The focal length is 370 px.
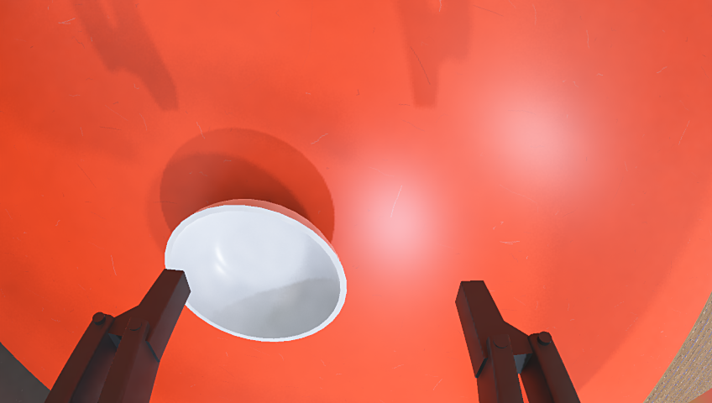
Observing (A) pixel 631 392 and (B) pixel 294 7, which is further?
(A) pixel 631 392

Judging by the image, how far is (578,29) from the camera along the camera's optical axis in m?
0.135

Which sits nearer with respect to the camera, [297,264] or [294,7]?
[294,7]

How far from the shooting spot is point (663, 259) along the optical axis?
0.213 m

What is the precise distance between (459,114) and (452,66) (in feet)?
0.074

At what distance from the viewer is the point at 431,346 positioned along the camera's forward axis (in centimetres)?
24.7

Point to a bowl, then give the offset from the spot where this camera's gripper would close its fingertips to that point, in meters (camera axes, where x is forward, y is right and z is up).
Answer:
(258, 270), offset (0.077, -0.043, -0.008)

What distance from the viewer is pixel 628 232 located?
198 millimetres

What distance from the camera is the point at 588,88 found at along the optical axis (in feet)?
0.490

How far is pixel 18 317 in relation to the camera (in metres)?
0.250

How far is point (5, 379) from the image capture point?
0.311 metres

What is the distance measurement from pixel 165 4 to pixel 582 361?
0.409m

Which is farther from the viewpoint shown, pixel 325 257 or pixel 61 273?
pixel 61 273

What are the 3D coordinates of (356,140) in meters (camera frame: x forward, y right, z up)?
(0.165, 0.000, 0.028)

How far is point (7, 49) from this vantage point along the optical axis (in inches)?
4.96

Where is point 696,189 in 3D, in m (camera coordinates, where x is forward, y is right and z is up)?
(0.180, 0.242, 0.009)

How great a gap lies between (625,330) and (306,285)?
29.1 cm

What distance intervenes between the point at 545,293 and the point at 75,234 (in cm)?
32.0
